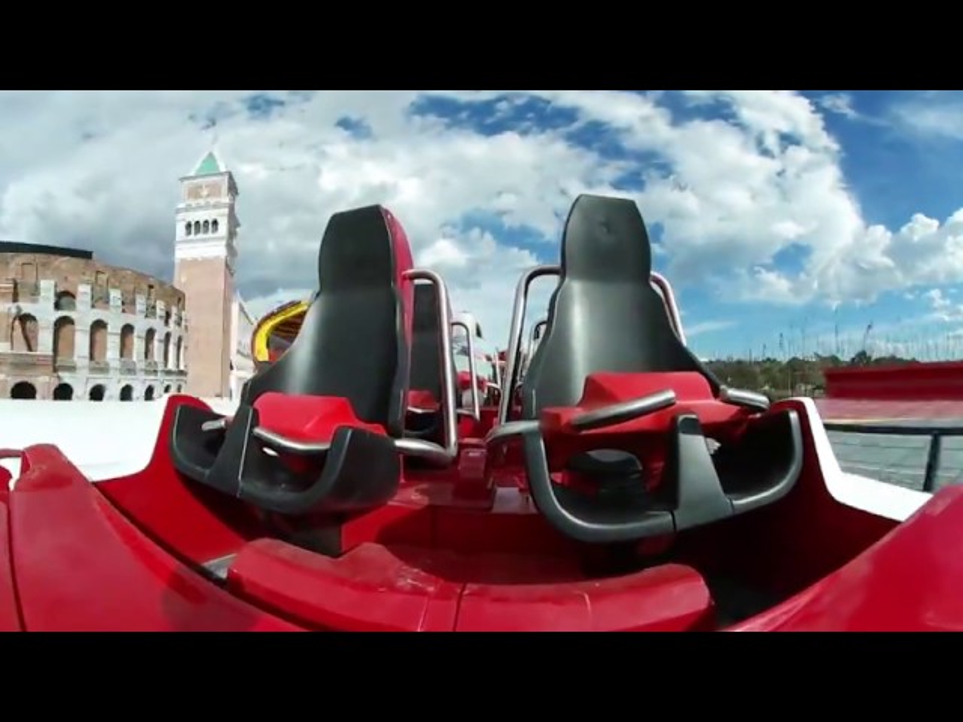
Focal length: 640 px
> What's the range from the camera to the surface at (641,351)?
approximately 7.6 feet
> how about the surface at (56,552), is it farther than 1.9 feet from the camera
yes
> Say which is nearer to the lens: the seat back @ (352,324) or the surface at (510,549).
the surface at (510,549)
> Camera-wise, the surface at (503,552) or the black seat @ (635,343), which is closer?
the surface at (503,552)
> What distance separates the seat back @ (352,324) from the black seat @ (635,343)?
approximately 3.5 feet
